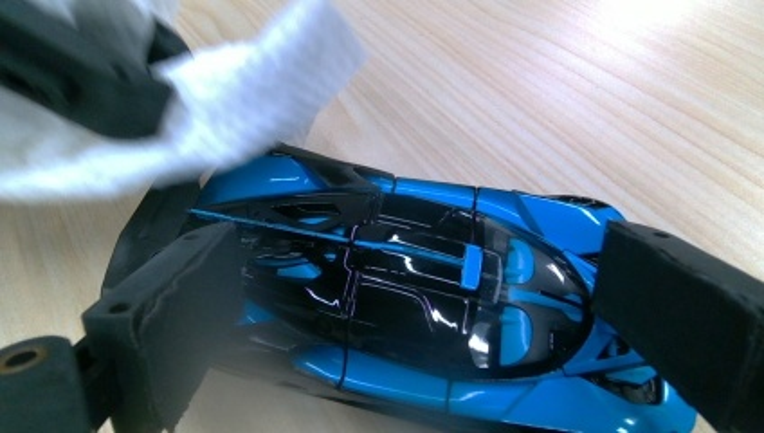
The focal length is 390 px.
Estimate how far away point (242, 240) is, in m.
0.100
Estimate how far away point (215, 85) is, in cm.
9.9
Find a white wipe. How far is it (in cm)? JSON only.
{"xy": [256, 85], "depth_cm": 10.2}
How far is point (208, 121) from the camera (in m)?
0.102
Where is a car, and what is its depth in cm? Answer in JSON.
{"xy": [417, 280], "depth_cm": 8.9}
